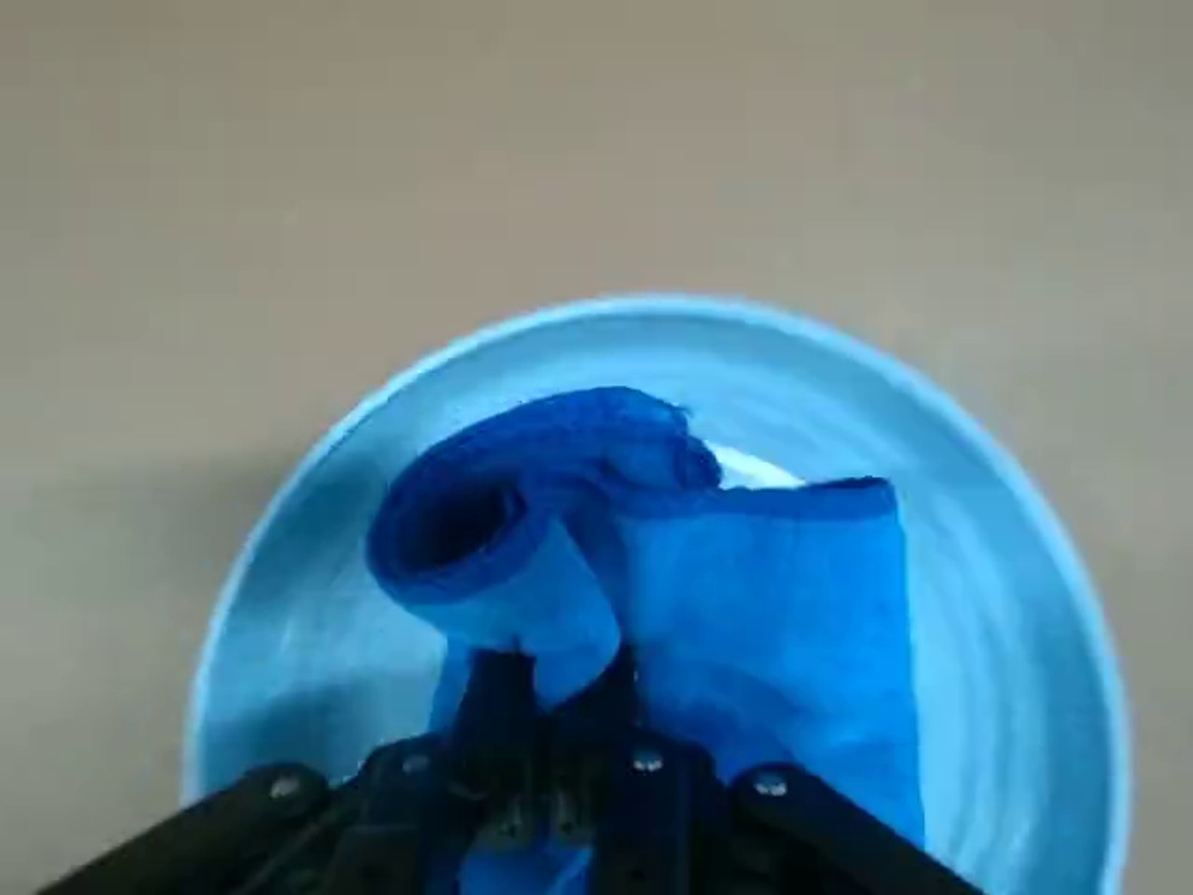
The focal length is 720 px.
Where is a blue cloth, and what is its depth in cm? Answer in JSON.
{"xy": [569, 530], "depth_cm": 13.4}
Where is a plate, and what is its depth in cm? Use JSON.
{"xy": [317, 672], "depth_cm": 16.7}
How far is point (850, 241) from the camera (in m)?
0.18
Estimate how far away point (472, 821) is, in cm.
10.1
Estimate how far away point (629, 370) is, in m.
0.17
